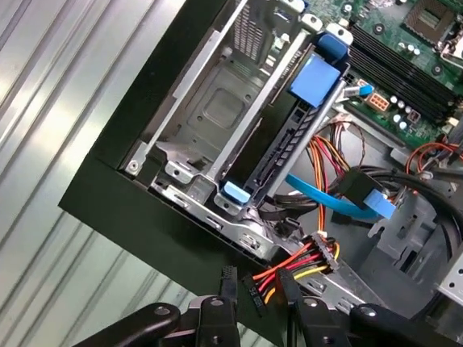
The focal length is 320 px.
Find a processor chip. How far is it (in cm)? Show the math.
Position in the image: (431, 18)
Opposite edges: (413, 7), (447, 31)
Size in pixels = √((447 - 413)² + (31 - 7)²) = 42 px
Physical size ≈ 4.4 cm
Depth = focal length × physical size / size in pixels = 320 × 4.4 / 42 = 33.5 cm
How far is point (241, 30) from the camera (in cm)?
26.9
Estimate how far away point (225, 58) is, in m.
0.344
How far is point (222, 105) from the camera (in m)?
0.347
